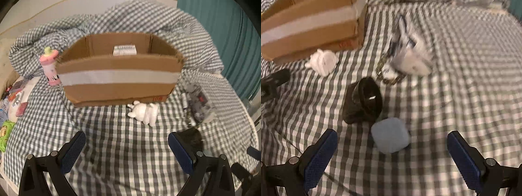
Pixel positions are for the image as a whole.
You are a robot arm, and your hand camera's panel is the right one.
- object width the light blue square case at 390,138 (cm): 4.9
